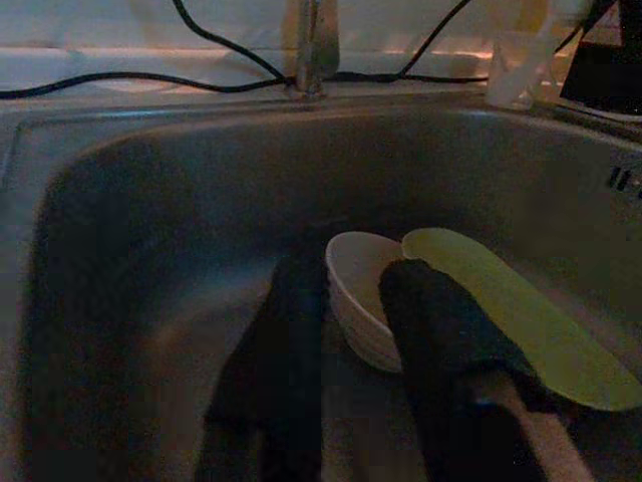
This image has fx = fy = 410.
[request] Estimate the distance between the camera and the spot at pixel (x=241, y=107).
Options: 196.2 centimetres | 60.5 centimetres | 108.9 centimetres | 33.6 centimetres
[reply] 33.6 centimetres
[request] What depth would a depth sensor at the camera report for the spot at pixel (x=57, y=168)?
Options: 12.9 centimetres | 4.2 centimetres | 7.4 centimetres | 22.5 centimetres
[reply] 22.5 centimetres
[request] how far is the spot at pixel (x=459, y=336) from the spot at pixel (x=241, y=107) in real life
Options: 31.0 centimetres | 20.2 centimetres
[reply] 31.0 centimetres
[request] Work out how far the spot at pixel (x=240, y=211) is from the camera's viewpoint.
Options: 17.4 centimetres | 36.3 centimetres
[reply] 36.3 centimetres
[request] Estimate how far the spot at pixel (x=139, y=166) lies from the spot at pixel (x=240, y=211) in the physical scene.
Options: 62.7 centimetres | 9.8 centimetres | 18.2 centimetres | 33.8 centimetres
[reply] 9.8 centimetres
